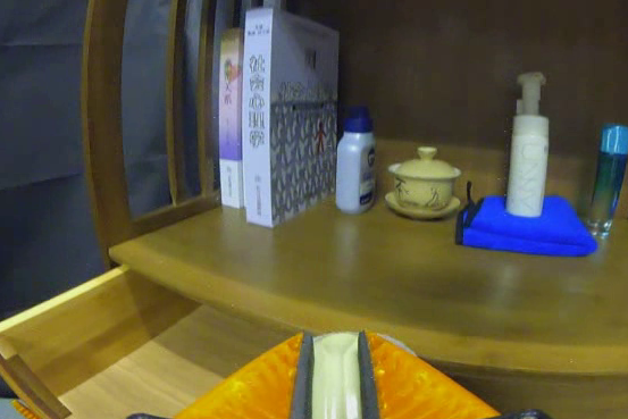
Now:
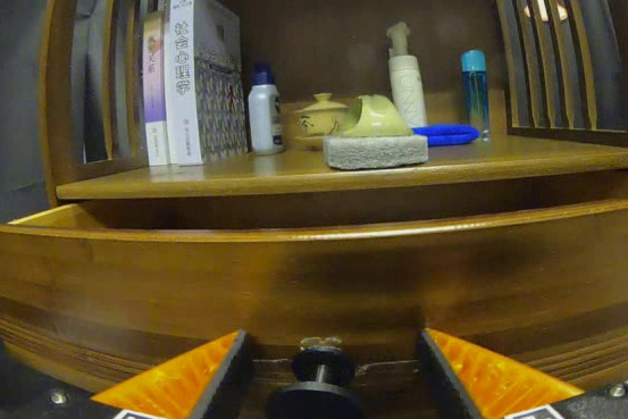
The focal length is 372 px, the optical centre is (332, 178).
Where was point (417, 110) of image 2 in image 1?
[535, 189]
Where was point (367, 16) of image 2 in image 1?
[497, 47]
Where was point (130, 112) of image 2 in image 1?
[201, 145]
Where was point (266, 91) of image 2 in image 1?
[359, 142]
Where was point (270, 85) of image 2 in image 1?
[366, 134]
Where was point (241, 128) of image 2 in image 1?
[329, 171]
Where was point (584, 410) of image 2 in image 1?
on the gripper
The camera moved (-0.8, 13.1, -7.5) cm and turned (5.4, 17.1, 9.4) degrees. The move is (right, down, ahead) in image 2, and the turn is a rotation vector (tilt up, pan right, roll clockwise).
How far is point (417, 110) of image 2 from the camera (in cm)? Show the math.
In image 1: (535, 189)
Lens distortion: too large to triangulate
Depth by eye ≈ 50.1 cm
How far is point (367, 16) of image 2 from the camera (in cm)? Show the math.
In image 1: (497, 47)
Lens distortion: too large to triangulate
Depth by eye ≈ 57.2 cm
